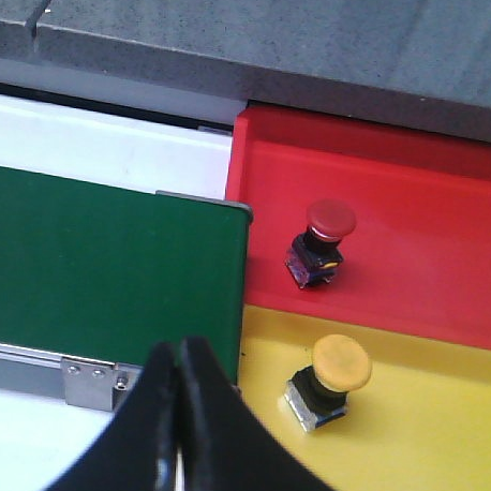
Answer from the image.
Compared with the right side of the image, does the left side show more or less of the yellow tray @ x=430, y=434?
Answer:
Less.
Assuming x increases rightward, does the yellow tray @ x=430, y=434 have a larger x-coordinate than the image's centre pixel?
Answer:
Yes.
